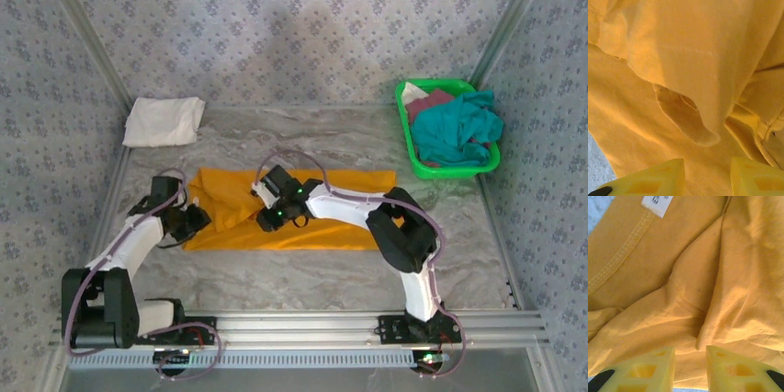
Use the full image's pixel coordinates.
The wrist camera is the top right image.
Need depth of point x=721, y=100 from the camera. Answer in a sentence.
Answer:
I'd say 8.6 cm.
Judging by depth only, is point x=768, y=166 nearer to the viewer than point x=768, y=69?
Answer:
Yes.
From the camera, how far is point x=688, y=140? Tell me briefly.
Answer:
Around 12.7 cm.
How far from the camera would you say point x=673, y=128 is? Tell me briefly.
Answer:
Roughly 13.0 cm.
From where this photo was taken, how far away is point x=642, y=182? Tell me briefly.
Answer:
Depth: 6.9 cm.
What's the range from the camera to point x=636, y=185? Tell me briefly.
Answer:
Close to 6.7 cm.
